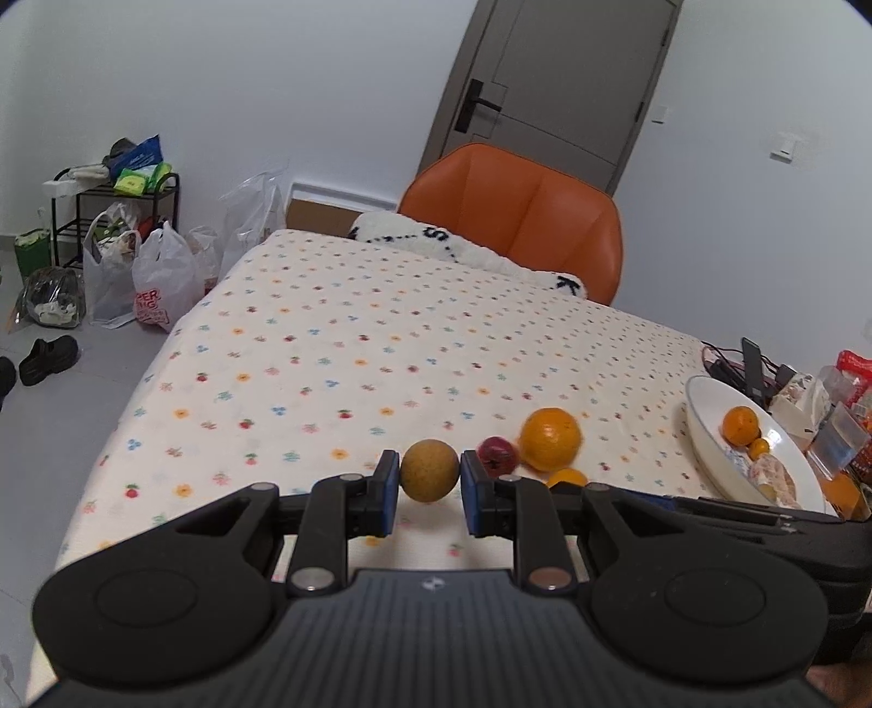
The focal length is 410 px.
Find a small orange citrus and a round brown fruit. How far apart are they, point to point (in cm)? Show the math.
Small orange citrus: at (549, 441), depth ≈ 22.1 cm
Round brown fruit: at (431, 468), depth ≈ 14.8 cm
Gap across the image ≈ 6.7 cm
Depth gap = 22.1 − 14.8 = 7.3 cm
Total distance = √(gap across the image² + depth gap²) = √(6.7² + 7.3²) = 9.9 cm
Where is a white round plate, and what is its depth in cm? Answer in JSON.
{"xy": [709, 399], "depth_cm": 35.6}
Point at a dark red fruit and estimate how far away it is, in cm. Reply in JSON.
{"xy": [497, 456], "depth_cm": 21.0}
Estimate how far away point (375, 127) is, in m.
1.40
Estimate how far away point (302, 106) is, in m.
1.30
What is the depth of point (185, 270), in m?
1.18
